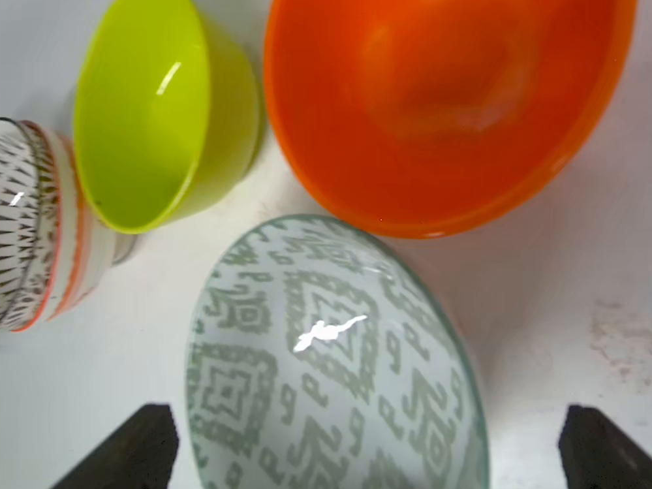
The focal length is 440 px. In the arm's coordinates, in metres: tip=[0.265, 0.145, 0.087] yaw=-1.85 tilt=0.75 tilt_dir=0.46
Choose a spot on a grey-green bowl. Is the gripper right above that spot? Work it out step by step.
Grey-green bowl: pixel (333, 401)
Going straight down, the gripper lands at: (480, 337)
Offset right in the picture ≈ -0.062 m
Offset up in the picture ≈ -0.032 m
Picture right, in the arm's axes = (cos(yaw), sin(yaw)) = (cos(-1.85), sin(-1.85)) = (-0.276, -0.961)
Picture up, in the arm's axes = (-sin(yaw), cos(yaw)) = (0.961, -0.276)
Move = offset right · picture right + offset up · picture up = -0.062 · (-0.276, -0.961) + (-0.032) · (0.961, -0.276) = (-0.014, 0.068) m
Target = tip + move = (0.265, 0.145) + (-0.014, 0.068) = (0.251, 0.213) m
Distance to move = √((-0.014)² + 0.068²) = 0.069 m
Lined up (within 0.02 m)? 0.069 ≥ 0.02, so no
